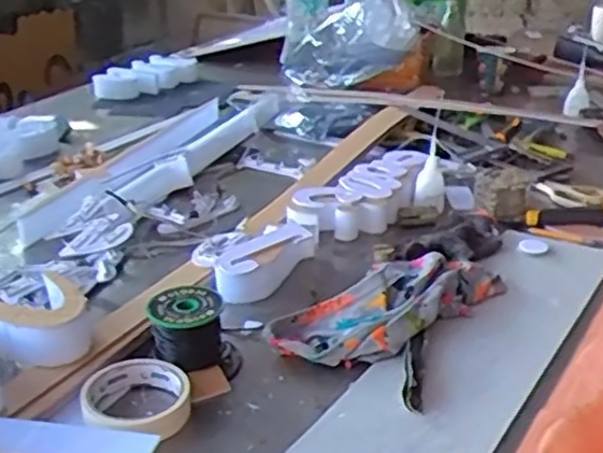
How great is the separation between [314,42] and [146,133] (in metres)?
0.495

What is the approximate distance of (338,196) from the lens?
1006 mm

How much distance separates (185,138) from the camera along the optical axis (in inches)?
50.47

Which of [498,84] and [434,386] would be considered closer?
[434,386]

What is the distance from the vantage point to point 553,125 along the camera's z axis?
4.556ft

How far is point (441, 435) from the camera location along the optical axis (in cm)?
61.4

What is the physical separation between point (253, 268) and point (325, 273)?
0.545 feet

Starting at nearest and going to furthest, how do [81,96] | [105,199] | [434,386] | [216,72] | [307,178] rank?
[434,386], [105,199], [307,178], [81,96], [216,72]

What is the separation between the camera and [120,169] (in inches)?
43.10

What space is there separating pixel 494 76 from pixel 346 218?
84.0 centimetres

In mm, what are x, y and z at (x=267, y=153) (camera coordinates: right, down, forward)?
(-58, -123, 1271)

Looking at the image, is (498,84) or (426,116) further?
(498,84)

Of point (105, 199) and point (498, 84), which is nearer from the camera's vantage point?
point (105, 199)

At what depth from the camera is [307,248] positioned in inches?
35.36

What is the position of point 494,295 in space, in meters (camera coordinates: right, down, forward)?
(0.212, 0.075, 0.820)

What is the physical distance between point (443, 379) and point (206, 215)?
467 mm

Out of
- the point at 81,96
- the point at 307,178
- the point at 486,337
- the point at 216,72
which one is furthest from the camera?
the point at 216,72

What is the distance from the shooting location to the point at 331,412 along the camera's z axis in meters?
0.646

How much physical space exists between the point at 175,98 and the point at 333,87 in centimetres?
34.1

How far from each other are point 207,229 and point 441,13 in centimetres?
110.1

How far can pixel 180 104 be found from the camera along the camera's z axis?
1.536 meters

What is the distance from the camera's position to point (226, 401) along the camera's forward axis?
2.184 feet

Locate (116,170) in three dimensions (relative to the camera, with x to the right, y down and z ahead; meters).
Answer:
(-0.266, -0.080, 1.086)
